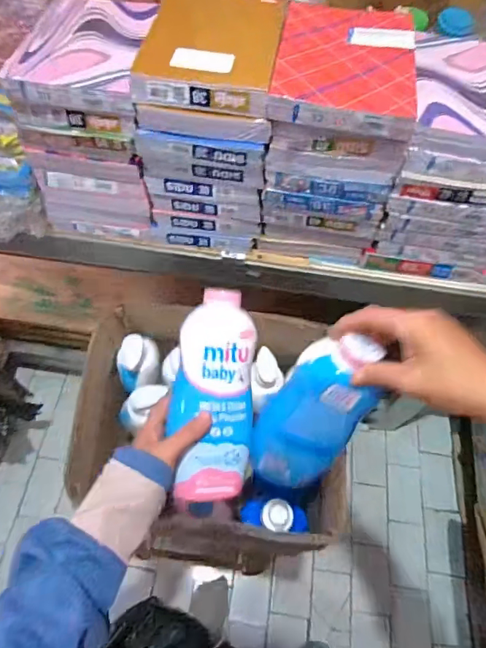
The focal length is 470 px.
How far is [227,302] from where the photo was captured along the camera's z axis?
0.49 metres

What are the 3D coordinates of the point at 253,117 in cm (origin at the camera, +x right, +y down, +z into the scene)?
(1.1, -23.7, 52.0)

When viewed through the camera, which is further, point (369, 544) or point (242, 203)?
point (369, 544)

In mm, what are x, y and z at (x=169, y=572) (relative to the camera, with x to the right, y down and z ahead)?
(-181, 604, 1223)

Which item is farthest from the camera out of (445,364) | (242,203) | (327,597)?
(327,597)

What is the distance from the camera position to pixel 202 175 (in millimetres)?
609

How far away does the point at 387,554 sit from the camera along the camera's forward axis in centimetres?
129.2

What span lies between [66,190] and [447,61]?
54.5 cm

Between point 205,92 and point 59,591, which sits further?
point 205,92

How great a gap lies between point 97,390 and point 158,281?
708 mm

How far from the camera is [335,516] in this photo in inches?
51.82

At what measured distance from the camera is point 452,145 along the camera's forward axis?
525 millimetres

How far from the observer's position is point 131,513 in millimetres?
426

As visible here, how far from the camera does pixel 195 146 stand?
0.56 m

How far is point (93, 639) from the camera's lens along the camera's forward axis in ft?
1.25

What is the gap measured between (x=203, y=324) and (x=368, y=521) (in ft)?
3.46

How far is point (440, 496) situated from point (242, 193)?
3.567 ft

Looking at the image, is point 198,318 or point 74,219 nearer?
point 198,318

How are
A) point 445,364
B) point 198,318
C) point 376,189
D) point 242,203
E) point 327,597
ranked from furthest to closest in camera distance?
1. point 327,597
2. point 242,203
3. point 376,189
4. point 198,318
5. point 445,364

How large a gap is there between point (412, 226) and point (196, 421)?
394mm

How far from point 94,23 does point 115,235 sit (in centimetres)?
29.7

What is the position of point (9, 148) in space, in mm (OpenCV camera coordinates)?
(-373, -282, 726)

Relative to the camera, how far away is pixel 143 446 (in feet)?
1.59
